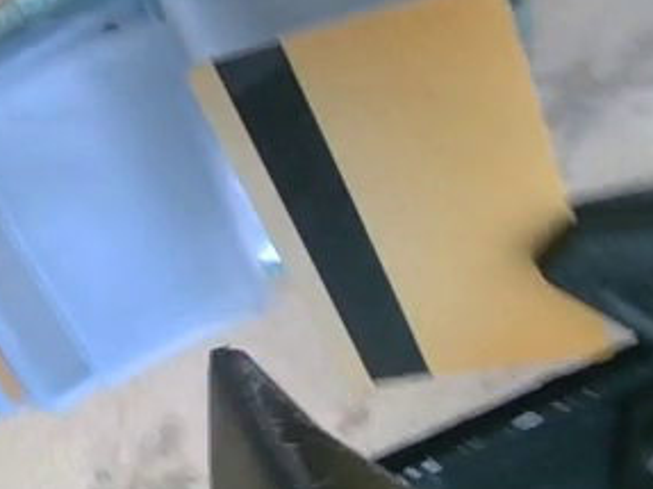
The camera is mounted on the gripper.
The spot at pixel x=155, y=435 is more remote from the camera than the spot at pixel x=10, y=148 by eighty-seven millimetres.
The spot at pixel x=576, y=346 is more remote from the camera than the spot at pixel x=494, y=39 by forty millimetres.
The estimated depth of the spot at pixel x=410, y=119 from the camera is one hundred seventy-one millimetres.
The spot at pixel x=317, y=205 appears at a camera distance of one hundred eighty-five millimetres.
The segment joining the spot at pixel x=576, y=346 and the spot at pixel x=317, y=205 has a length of fifty-seven millimetres.
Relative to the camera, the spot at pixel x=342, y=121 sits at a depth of one hundred seventy-two millimetres.
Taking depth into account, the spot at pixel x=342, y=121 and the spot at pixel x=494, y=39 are twenty-nine millimetres apart.
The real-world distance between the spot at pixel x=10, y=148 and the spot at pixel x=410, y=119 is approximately ninety-two millimetres.
